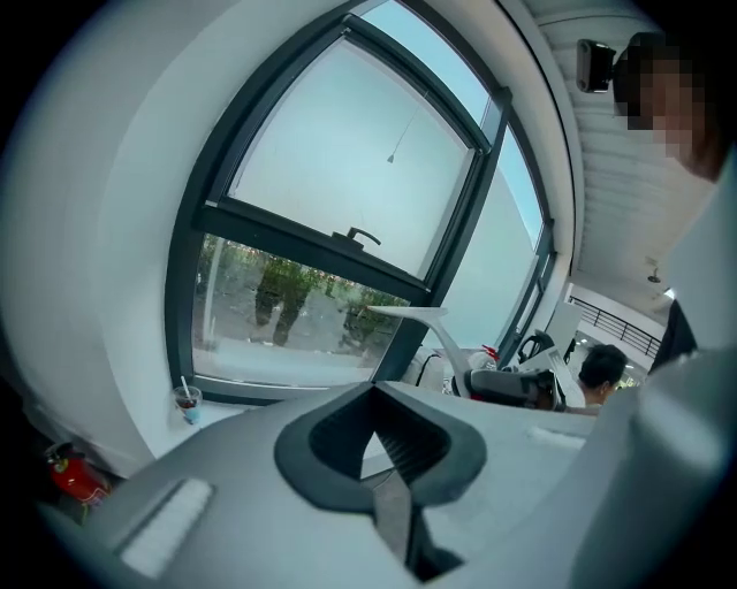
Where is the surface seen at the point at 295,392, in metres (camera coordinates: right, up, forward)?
(-0.359, -0.447, 0.699)

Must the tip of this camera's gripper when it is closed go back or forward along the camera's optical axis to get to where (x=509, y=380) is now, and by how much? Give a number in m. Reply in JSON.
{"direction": "forward", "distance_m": 0.030}

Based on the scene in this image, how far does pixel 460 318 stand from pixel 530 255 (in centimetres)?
138.2

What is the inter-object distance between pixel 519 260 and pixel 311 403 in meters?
2.005

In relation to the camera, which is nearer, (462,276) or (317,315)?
(317,315)

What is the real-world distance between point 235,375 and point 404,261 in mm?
906

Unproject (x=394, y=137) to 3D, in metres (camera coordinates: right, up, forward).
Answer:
(0.082, 0.623, 0.538)

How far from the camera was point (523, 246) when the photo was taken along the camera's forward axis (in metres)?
1.353

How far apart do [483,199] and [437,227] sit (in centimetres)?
29.7

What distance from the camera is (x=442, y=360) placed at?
969mm

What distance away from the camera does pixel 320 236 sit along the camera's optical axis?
1.685 ft

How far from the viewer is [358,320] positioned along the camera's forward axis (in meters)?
0.803

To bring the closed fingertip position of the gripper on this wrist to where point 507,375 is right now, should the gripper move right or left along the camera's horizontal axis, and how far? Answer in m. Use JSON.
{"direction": "right", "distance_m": 0.129}

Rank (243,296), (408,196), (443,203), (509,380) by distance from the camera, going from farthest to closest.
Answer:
(443,203), (408,196), (243,296), (509,380)

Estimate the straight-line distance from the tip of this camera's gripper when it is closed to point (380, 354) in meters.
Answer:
0.886

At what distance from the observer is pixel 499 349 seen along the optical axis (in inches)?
68.98

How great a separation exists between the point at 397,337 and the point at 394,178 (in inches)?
29.44

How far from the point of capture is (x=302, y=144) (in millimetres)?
428

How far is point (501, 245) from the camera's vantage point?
3.653ft

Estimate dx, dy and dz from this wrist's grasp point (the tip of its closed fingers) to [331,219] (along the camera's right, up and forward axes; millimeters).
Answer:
(-152, 315, 442)

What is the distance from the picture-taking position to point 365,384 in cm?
9.9

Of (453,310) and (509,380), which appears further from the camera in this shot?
(453,310)

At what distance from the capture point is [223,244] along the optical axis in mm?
450

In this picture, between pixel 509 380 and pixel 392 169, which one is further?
pixel 392 169

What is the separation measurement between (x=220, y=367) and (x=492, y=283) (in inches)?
68.35

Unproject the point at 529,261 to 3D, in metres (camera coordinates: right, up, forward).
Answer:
(1.753, 0.387, 1.554)

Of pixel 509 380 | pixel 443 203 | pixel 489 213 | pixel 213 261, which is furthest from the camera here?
pixel 489 213
